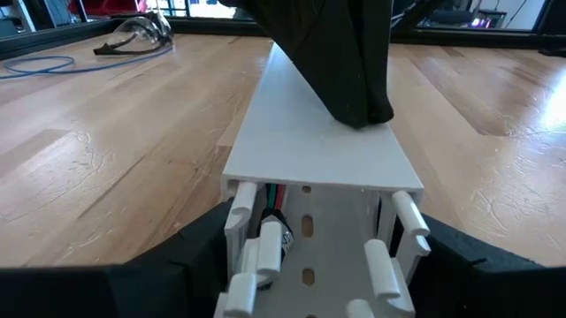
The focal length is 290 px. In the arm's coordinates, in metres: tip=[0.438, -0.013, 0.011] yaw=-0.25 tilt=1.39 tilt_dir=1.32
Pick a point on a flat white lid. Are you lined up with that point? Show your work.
Flat white lid: at (309, 132)
Where the gripper would land if lowered vertically: (311, 211)
Offset right in the image ~ -0.003 m
Offset up in the image ~ 0.007 m
Image right, in the arm's axes = (cos(yaw), sin(yaw)) = (cos(-0.25), sin(-0.25)) = (0.969, -0.247)
Image up, in the arm's axes = (-sin(yaw), cos(yaw)) = (0.247, 0.969)
Move = offset right * image right + offset up * image up = -0.003 * (0.969, -0.247) + 0.007 * (0.247, 0.969) = (-0.001, 0.008) m
Target = tip + move = (0.438, -0.013) + (-0.001, 0.008) = (0.437, -0.005) m
Length of the move = sqrt((-0.001)**2 + 0.008**2) = 0.008 m
Lined up (within 0.02 m)? 0.008 < 0.02, so yes
